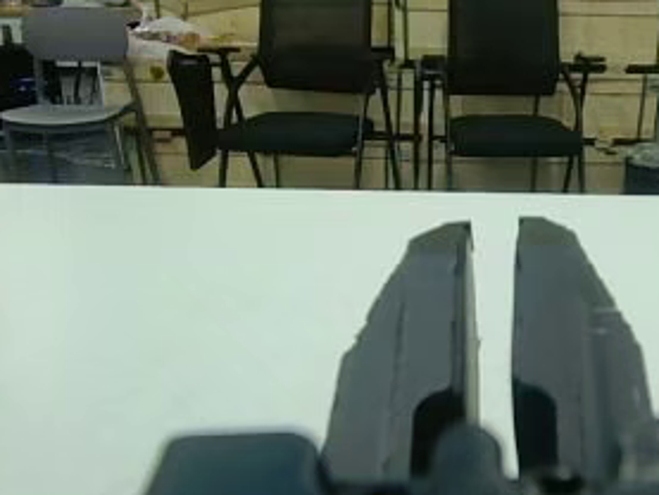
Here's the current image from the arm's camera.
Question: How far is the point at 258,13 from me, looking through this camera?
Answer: 2.89 m.

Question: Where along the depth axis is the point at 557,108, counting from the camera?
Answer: 2.77 m.

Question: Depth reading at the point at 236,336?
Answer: 0.39 m.

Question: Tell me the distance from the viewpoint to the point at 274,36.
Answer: 2.69 m.

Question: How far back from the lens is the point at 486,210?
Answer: 0.56 m.

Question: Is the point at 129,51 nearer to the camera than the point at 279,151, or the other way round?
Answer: The point at 279,151.

